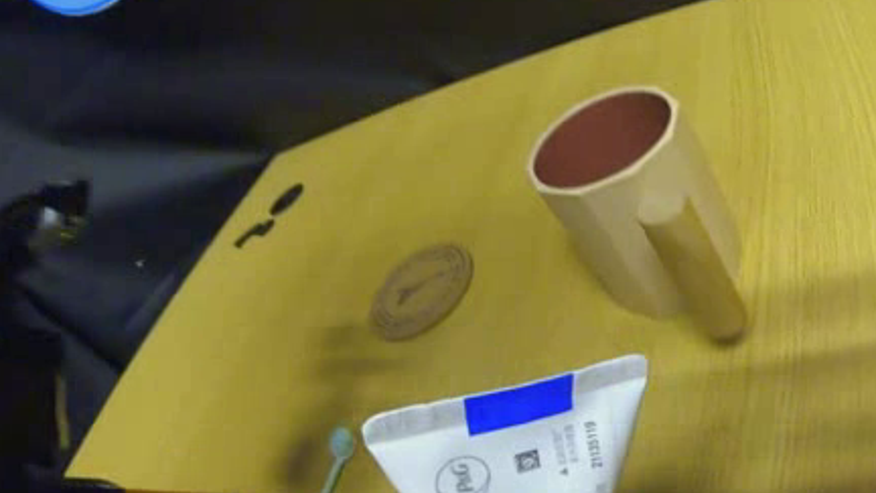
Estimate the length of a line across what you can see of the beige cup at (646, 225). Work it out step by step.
True span ≈ 7.2 cm
Edge pixels: (585, 256), (718, 190)
Span in pixels = sqrt((718 - 585)^2 + (256 - 190)^2) = 148 px
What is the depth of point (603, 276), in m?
0.33
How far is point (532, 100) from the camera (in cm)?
57.4
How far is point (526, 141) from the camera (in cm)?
53.1
